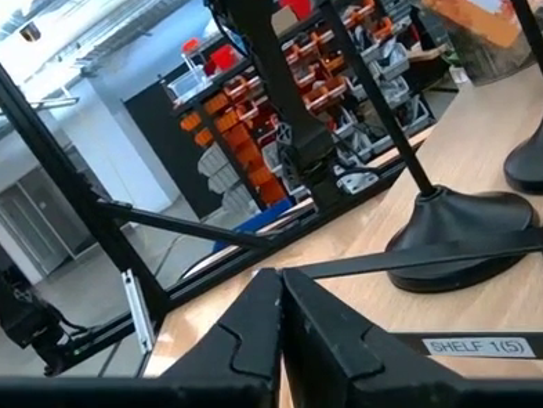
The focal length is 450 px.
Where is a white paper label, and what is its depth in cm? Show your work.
Pixel: (462, 346)
Edges: (427, 347), (529, 347)
Size in pixels = 529 - 427 = 102 px
Real size ≈ 3.6 cm
Depth = focal length * real size / size in pixels = 450 * 3.6 / 102 = 15.9 cm
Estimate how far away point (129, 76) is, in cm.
517.9
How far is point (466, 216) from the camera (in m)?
0.20
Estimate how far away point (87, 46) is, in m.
5.06
